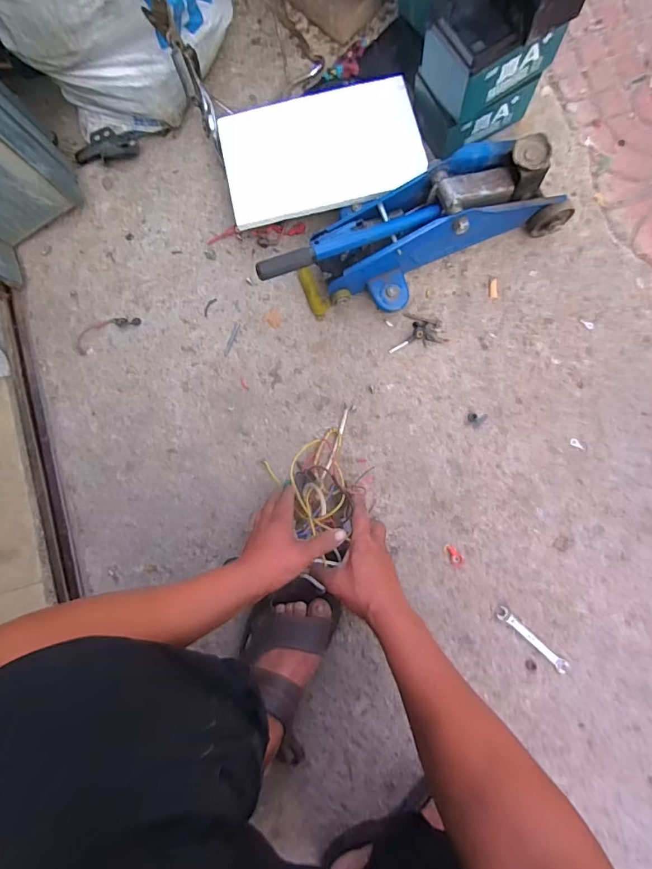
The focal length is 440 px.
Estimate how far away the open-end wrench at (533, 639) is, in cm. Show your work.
Edges: (497, 609), (567, 671)
Actual span across the view ≈ 13.4 cm
Apparent span = √((567 − 497)² + (671 − 609)²) = 94 px
Distance from the camera = focal length × actual span ÷ apparent span = 440 × 13.4 ÷ 94 = 62.7 cm
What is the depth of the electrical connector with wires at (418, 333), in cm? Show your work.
Edges: (388, 351), (446, 339)
Actual span across the view ≈ 9.2 cm
Apparent span = √((446 − 388)² + (351 − 339)²) = 59 px
Distance from the camera = focal length × actual span ÷ apparent span = 440 × 9.2 ÷ 59 = 68.6 cm
